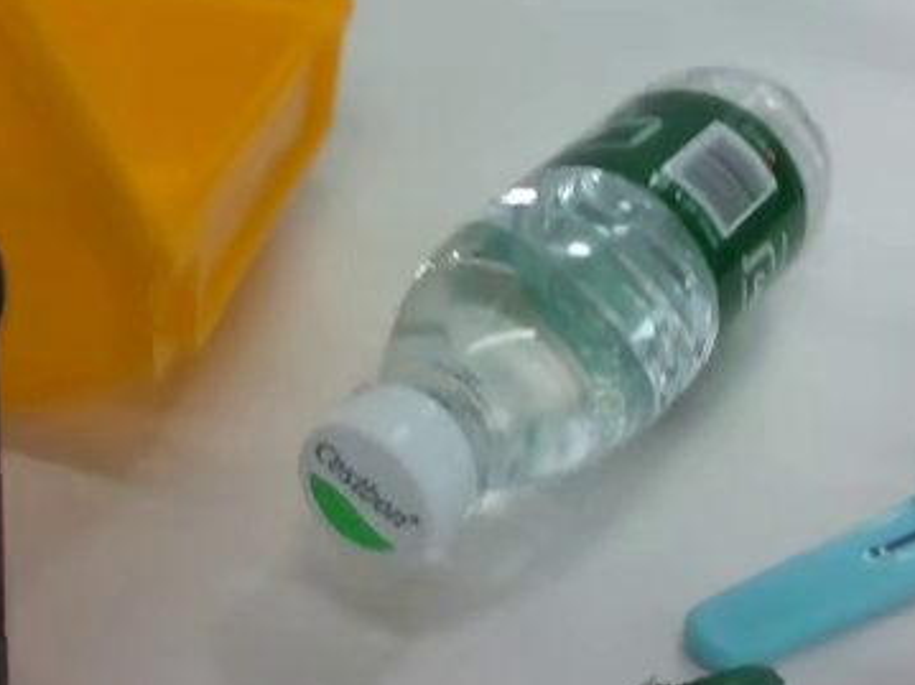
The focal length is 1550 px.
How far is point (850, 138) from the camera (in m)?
0.50
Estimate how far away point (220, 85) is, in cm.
41.8
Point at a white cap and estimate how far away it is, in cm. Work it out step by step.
Position in the image: (386, 472)
Edges: (335, 414), (455, 535)
Size in pixels = √((455 − 335)² + (535 − 414)²) = 170 px
True size ≈ 3.2 cm
Distance = focal length × true size / size in pixels = 1550 × 3.2 / 170 = 29.2 cm
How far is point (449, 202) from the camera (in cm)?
44.9
